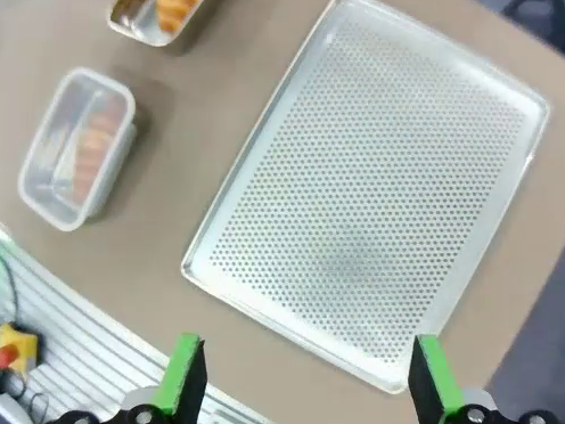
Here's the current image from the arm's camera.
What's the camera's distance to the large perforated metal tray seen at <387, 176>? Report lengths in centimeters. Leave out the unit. 46.5
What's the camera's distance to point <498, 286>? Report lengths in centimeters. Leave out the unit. 44.0
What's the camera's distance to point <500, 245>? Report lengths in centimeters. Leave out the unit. 44.1
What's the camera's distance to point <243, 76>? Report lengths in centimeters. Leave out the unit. 49.8
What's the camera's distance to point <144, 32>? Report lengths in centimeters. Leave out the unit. 52.2
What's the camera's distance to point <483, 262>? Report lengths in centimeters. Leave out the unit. 44.3
